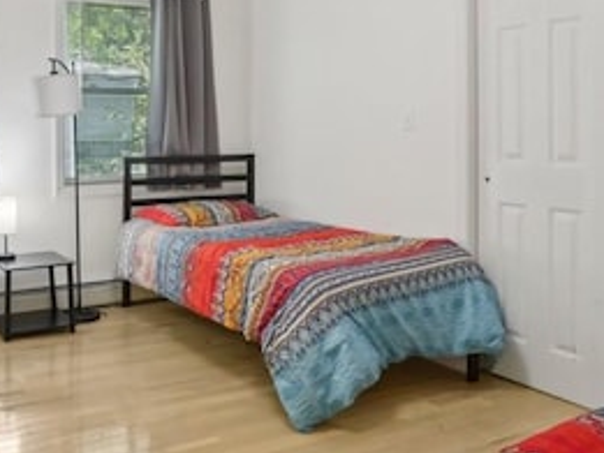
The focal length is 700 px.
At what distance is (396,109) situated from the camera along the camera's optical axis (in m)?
4.03

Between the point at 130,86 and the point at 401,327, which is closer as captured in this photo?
the point at 401,327

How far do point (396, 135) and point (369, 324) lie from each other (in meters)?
1.35

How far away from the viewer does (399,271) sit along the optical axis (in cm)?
333

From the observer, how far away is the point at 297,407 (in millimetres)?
2938

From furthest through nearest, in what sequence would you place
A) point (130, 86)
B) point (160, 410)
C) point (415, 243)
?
point (130, 86) → point (415, 243) → point (160, 410)

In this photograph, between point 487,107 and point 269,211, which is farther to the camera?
point 269,211

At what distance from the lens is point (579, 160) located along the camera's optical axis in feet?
10.9

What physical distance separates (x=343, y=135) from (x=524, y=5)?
53.4 inches

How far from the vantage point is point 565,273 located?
3.43m

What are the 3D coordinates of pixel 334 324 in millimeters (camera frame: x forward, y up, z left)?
(2988, -384, -108)

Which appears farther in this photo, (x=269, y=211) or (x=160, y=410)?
(x=269, y=211)

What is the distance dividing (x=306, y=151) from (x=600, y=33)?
2046 mm

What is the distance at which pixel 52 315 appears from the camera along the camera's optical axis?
4.19m

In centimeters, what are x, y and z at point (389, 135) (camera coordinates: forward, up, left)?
(410, 53, -47)

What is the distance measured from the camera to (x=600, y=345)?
332 centimetres

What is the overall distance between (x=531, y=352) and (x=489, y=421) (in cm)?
54

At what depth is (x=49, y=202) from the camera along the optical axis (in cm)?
441

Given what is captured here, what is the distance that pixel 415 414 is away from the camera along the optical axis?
10.6 ft

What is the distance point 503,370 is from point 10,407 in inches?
91.6

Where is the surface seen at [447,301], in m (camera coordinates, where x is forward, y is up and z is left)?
(3.46, -0.32, -0.63)

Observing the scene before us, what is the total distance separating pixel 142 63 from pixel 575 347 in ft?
10.1

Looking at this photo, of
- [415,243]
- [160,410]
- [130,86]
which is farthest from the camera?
[130,86]
